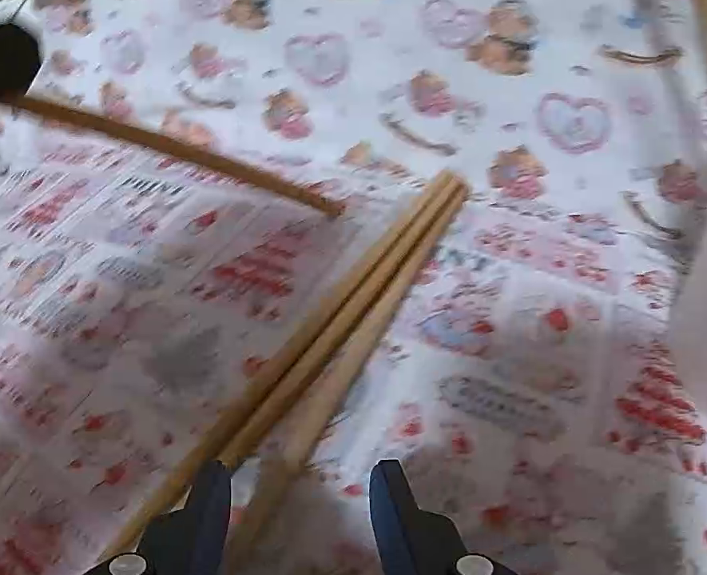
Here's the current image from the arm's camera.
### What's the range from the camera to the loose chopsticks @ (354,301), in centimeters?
19.4 centimeters.

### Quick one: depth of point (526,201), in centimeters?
It's about 24.7 centimeters away.

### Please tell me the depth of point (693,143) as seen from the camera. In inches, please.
I'd say 7.3 inches.

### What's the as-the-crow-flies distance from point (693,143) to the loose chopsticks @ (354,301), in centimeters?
approx 18.1 centimeters

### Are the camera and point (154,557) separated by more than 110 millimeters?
No

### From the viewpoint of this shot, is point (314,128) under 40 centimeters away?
Yes

